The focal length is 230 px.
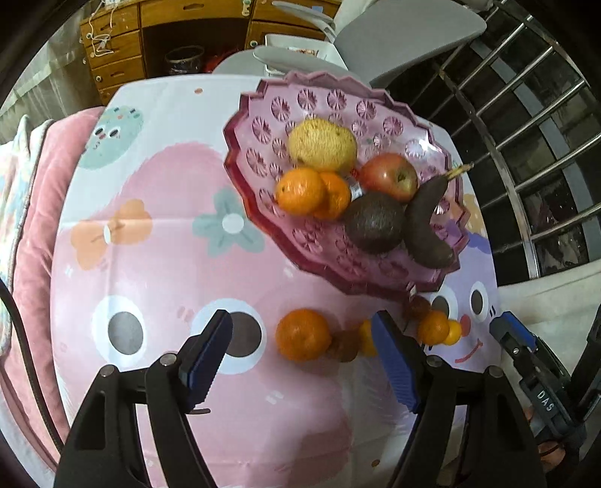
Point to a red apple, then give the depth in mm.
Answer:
[390, 176], 212 mm

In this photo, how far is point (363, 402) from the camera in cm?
20.1

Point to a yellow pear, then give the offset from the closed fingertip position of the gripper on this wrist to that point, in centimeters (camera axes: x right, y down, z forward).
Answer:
(322, 144), offset (2.1, -13.4, 6.0)

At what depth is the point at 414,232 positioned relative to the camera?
0.655ft

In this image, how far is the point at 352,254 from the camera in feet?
0.672

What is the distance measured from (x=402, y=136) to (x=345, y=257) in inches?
8.05

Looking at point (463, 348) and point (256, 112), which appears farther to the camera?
point (463, 348)

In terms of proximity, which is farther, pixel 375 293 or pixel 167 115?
pixel 167 115

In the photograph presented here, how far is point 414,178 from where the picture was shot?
221mm

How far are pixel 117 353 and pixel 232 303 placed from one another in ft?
0.424

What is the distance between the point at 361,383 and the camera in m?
0.206

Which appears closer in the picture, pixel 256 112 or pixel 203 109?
pixel 256 112

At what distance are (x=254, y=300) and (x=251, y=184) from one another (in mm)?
101

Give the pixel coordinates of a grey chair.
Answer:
(394, 33)

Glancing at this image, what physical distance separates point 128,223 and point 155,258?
5.2 centimetres

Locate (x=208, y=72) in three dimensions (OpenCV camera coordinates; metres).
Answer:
(-0.517, -1.039, 0.933)

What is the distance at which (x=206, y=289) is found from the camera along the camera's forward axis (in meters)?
0.194

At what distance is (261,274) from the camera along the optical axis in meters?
0.211

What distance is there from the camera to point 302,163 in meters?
0.206

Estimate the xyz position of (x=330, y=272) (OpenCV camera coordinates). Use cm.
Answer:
(2.1, 1.2, 15.4)

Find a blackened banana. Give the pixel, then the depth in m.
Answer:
(424,225), 0.199 m

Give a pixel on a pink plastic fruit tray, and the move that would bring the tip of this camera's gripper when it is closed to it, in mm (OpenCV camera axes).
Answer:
(262,112), offset (-36, -177, 68)

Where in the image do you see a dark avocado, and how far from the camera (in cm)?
[373, 222], 17.4 cm
